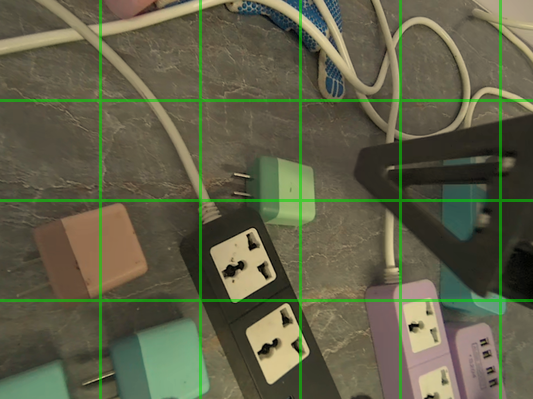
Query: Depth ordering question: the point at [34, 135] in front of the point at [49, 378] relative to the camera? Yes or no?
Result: no
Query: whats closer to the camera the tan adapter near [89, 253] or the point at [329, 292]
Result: From the camera's viewpoint, the closer of the tan adapter near [89, 253] and the point at [329, 292] is the tan adapter near [89, 253].
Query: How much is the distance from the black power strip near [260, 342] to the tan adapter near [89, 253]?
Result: Straight-line distance, the black power strip near [260, 342] to the tan adapter near [89, 253]: 10.7 cm.
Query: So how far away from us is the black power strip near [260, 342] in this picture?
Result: In this image, the depth of the black power strip near [260, 342] is roughly 19.6 cm.
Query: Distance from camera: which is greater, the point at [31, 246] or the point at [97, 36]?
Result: Of the point at [31, 246] and the point at [97, 36], the camera is farther from the point at [97, 36].
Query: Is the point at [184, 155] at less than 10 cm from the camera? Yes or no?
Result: no
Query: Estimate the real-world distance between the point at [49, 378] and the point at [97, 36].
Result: The direct distance between the point at [49, 378] and the point at [97, 36] works out to 19.7 cm.
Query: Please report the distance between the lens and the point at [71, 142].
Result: From the lens, the point at [71, 142] is about 20.9 cm away.
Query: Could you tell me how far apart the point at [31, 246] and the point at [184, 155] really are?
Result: A string stretched from the point at [31, 246] to the point at [184, 155] would measure 10.2 cm.
